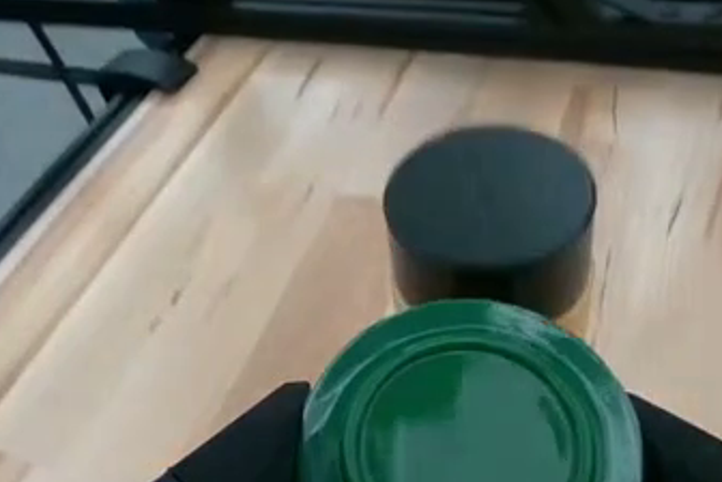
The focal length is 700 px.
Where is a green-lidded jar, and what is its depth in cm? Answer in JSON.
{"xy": [471, 457], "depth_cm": 8.5}
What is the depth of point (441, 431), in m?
0.087
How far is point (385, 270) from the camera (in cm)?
28.6
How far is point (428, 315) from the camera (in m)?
0.097
